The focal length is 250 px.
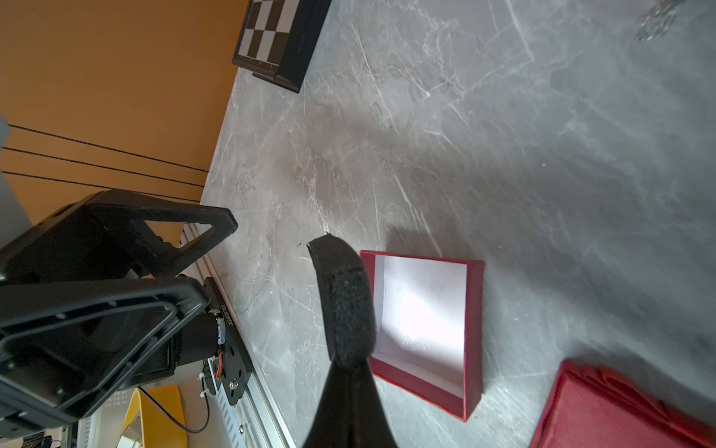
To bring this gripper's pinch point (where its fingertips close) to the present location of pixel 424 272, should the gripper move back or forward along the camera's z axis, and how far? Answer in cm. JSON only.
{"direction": "forward", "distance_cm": 9.7}

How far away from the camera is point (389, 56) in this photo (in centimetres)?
23.8

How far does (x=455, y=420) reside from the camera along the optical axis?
168mm

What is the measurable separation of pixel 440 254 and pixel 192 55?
0.567 meters

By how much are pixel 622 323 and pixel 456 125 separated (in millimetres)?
141

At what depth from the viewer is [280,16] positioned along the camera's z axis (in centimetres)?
31.0

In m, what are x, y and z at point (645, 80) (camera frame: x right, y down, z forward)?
(0.149, -0.065, 0.126)

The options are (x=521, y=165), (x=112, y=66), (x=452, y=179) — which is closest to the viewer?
(x=521, y=165)

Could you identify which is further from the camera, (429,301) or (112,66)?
(112,66)

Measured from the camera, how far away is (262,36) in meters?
0.339

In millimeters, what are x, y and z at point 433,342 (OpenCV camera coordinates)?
(61, 84, 183)

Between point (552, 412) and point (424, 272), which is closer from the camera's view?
point (552, 412)

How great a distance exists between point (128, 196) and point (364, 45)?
24.2cm

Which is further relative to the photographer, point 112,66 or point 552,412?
point 112,66

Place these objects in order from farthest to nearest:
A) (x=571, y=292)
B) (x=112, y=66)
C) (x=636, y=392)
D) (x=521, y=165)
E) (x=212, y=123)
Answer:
(x=212, y=123) → (x=112, y=66) → (x=521, y=165) → (x=571, y=292) → (x=636, y=392)

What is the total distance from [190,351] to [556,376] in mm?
413

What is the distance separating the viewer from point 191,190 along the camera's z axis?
1.894ft

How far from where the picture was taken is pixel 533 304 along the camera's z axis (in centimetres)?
14.7

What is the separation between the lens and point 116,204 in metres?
0.148

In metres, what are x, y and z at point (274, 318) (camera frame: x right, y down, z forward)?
(-0.096, 0.118, 0.318)

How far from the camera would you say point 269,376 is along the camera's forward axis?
31.2 centimetres

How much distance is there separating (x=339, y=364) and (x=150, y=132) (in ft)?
1.958

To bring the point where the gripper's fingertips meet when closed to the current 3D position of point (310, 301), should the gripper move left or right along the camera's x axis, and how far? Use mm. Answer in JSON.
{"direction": "left", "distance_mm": 44}

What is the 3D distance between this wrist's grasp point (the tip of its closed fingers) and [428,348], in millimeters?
113

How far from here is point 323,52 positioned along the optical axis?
0.307 metres

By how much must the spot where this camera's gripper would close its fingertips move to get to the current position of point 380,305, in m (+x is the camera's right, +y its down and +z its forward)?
(0.025, 0.019, 0.120)

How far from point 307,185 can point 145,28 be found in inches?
16.41
